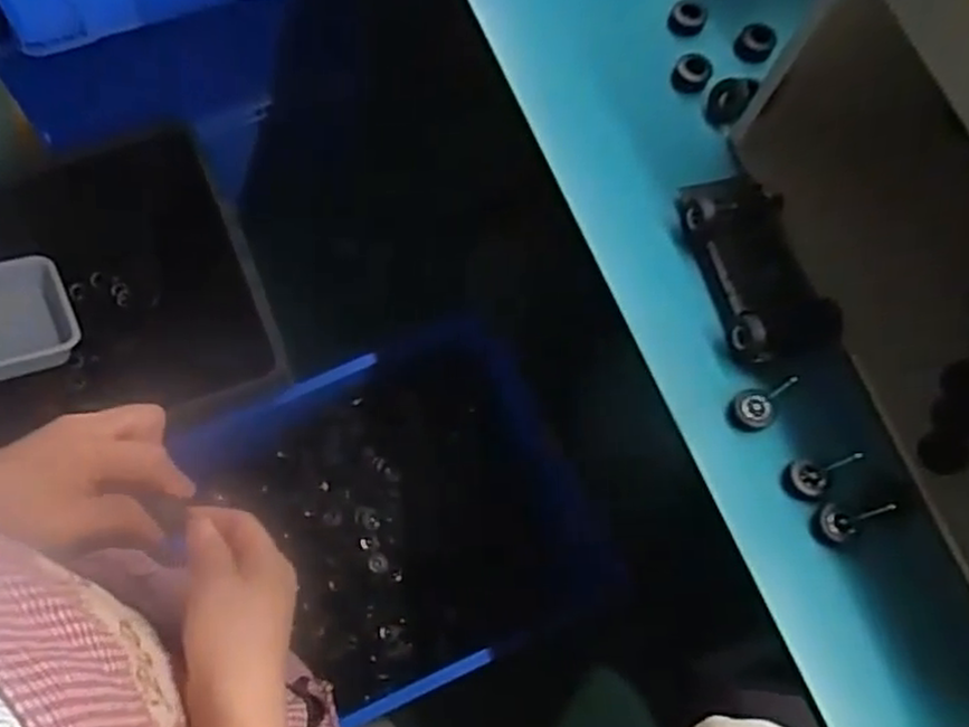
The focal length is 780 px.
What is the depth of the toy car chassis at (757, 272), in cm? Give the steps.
Opposite edges: (719, 180), (796, 359)
Real span: about 18.2 cm
Span in pixels = sqrt((796 - 719)^2 + (359 - 180)^2) = 195 px
Depth = focal length * real span / span in pixels = 780 * 18.2 / 195 = 72.8 cm
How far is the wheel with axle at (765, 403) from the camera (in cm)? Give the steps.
Opposite edges: (728, 404), (797, 383)
Real span: about 6.3 cm
Span in pixels = sqrt((797 - 728)^2 + (404 - 383)^2) = 72 px
Depth = focal length * real span / span in pixels = 780 * 6.3 / 72 = 68.2 cm
